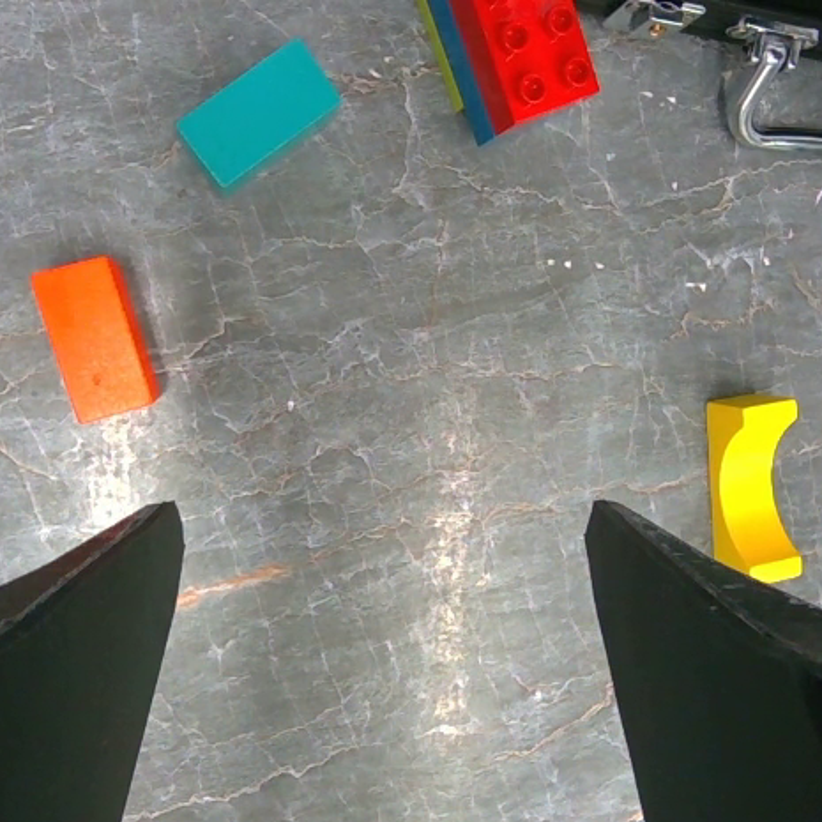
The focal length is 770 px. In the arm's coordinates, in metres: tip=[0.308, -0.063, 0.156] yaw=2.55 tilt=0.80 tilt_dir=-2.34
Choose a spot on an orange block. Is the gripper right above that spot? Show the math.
Orange block: pixel (82, 296)
Spot straight below the gripper: (314, 439)
Offset right in the image ≈ -0.078 m
Offset up in the image ≈ 0.051 m
Image right, in the arm's axes = (cos(yaw), sin(yaw)) = (cos(2.55), sin(2.55)) = (-0.830, 0.558)
Image up, in the arm's axes = (-sin(yaw), cos(yaw)) = (-0.558, -0.830)
Move = offset right × image right + offset up × image up = -0.078 × (-0.830, 0.558) + 0.051 × (-0.558, -0.830) = (0.036, -0.086) m
Target = tip + move = (0.308, -0.063) + (0.036, -0.086) = (0.344, -0.149) m
Length of the move = √(0.036² + (-0.086)²) = 0.093 m
Lined up (within 0.02 m)? 0.093 ≥ 0.02, so no
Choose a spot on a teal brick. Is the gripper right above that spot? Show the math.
Teal brick: pixel (258, 115)
Spot straight below the gripper: (314, 439)
Offset right in the image ≈ -0.021 m
Offset up in the image ≈ 0.110 m
Image right, in the arm's axes = (cos(yaw), sin(yaw)) = (cos(2.55), sin(2.55)) = (-0.830, 0.558)
Image up, in the arm's axes = (-sin(yaw), cos(yaw)) = (-0.558, -0.830)
Move = offset right × image right + offset up × image up = -0.021 × (-0.830, 0.558) + 0.110 × (-0.558, -0.830) = (-0.044, -0.103) m
Target = tip + move = (0.308, -0.063) + (-0.044, -0.103) = (0.264, -0.166) m
Length of the move = √((-0.044)² + (-0.103)²) = 0.112 m
Lined up (within 0.02 m)? 0.112 ≥ 0.02, so no
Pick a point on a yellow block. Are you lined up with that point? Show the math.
Yellow block: pixel (748, 419)
Spot straight below the gripper: (314, 439)
Offset right in the image ≈ 0.170 m
Offset up in the image ≈ 0.007 m
Image right, in the arm's axes = (cos(yaw), sin(yaw)) = (cos(2.55), sin(2.55)) = (-0.830, 0.558)
Image up, in the arm's axes = (-sin(yaw), cos(yaw)) = (-0.558, -0.830)
Move = offset right × image right + offset up × image up = 0.170 × (-0.830, 0.558) + 0.007 × (-0.558, -0.830) = (-0.145, 0.089) m
Target = tip + move = (0.308, -0.063) + (-0.145, 0.089) = (0.163, 0.026) m
Length of the move = √((-0.145)² + 0.089²) = 0.170 m
Lined up (within 0.02 m)? 0.170 ≥ 0.02, so no
